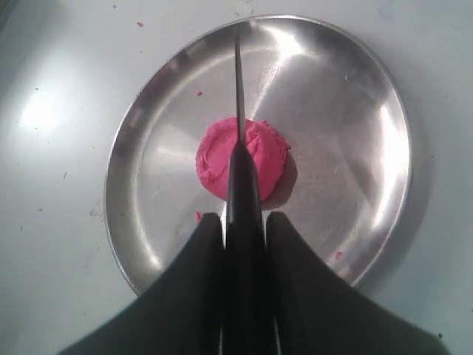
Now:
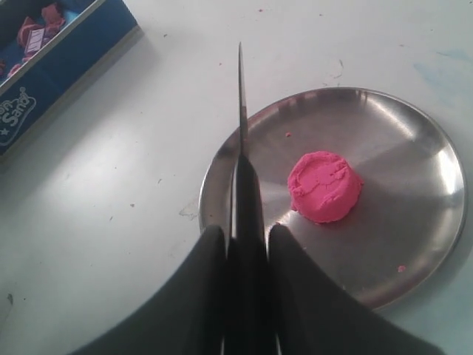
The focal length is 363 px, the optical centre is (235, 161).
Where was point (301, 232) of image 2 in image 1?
hidden
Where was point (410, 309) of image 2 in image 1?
hidden
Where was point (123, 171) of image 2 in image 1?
[27, 168]
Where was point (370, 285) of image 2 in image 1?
hidden
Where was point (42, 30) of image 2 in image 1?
out of view
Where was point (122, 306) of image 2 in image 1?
[41, 335]
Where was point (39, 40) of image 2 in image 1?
out of view
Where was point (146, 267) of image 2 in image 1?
[60, 286]
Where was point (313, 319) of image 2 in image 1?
on the gripper
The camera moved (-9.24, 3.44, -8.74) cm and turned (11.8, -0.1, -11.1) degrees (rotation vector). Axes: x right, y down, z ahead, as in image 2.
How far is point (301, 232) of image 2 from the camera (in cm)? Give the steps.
In image 1: hidden, so can't triangulate
Estimated depth ~ 36.6 cm
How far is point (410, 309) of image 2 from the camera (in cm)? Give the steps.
In image 1: hidden, so can't triangulate
Estimated depth ~ 30.3 cm
